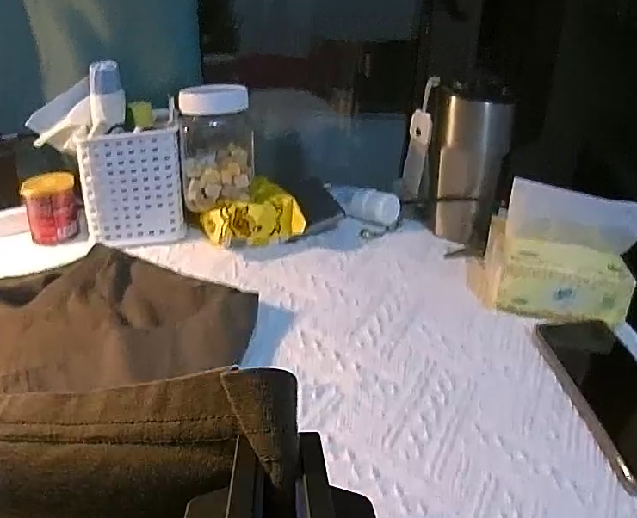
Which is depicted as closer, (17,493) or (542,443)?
(17,493)

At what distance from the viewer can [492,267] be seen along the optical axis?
432 mm

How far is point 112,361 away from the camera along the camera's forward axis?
32.9 cm

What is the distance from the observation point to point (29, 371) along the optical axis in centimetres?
31.7

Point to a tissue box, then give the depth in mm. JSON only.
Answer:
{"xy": [558, 263], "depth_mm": 392}

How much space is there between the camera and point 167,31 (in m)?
0.465

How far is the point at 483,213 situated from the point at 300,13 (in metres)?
0.322

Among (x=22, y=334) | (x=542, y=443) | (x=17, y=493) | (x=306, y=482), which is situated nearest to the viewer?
(x=306, y=482)

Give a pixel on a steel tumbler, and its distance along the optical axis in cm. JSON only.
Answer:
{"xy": [472, 160], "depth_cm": 48.7}

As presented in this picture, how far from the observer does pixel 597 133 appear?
59.2 cm

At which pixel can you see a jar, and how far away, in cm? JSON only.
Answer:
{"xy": [215, 151], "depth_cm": 47.1}

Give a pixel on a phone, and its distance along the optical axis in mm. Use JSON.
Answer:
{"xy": [622, 405], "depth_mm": 307}

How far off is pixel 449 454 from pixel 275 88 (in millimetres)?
506

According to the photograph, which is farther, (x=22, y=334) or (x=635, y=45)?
(x=635, y=45)

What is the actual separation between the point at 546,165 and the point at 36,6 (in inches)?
22.74

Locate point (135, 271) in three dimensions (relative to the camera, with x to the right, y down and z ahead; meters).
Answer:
(-0.152, 0.009, 0.425)

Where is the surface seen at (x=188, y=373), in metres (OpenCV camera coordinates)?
(-0.081, 0.070, 0.318)

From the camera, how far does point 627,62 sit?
567 mm

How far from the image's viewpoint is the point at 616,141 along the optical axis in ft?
1.984

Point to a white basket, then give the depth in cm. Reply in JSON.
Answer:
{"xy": [132, 190], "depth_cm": 46.8}

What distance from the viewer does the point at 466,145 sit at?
482 mm

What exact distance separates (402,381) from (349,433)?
2.39 inches
